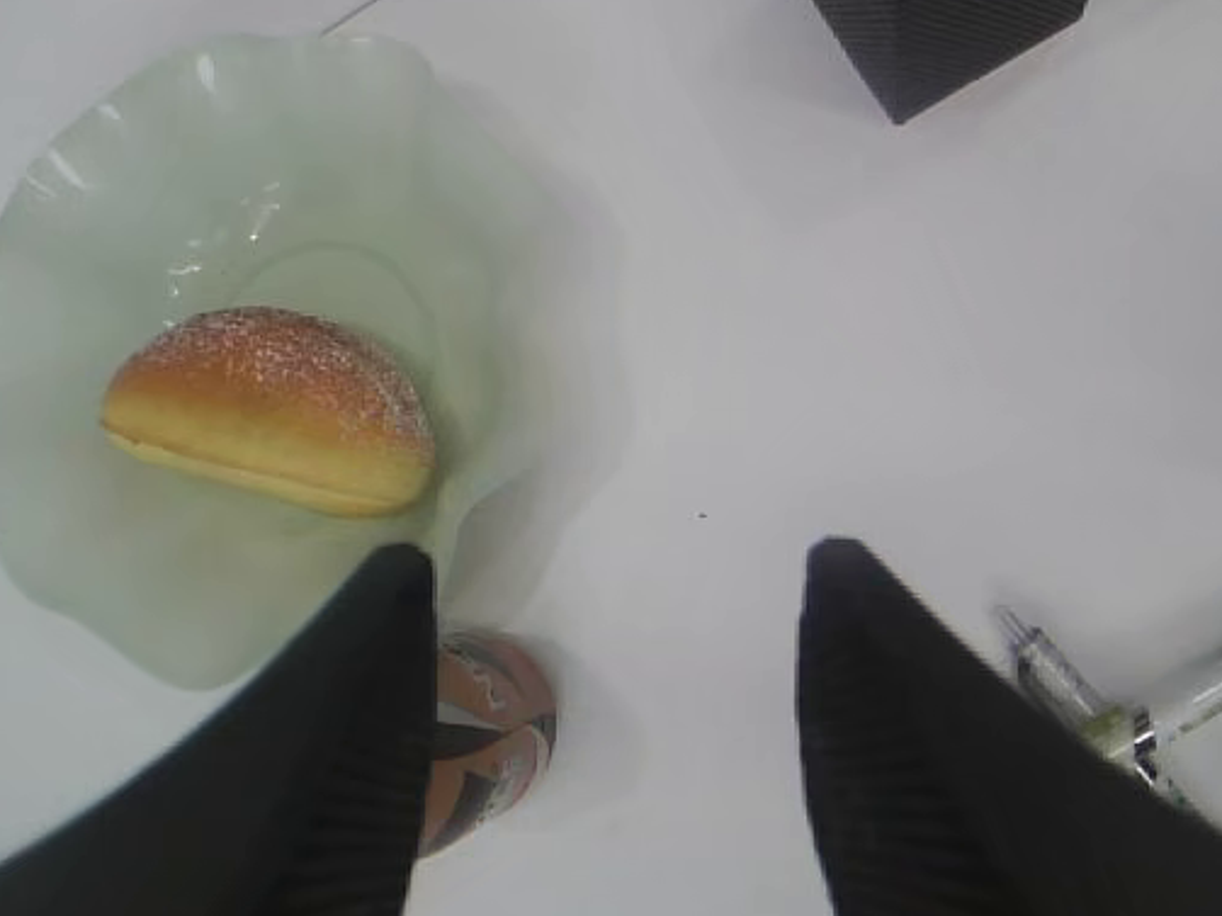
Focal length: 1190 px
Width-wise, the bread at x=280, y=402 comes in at 5.7 centimetres.
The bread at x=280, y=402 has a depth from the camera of 37.7 centimetres.
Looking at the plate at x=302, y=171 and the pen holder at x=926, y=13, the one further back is the plate.
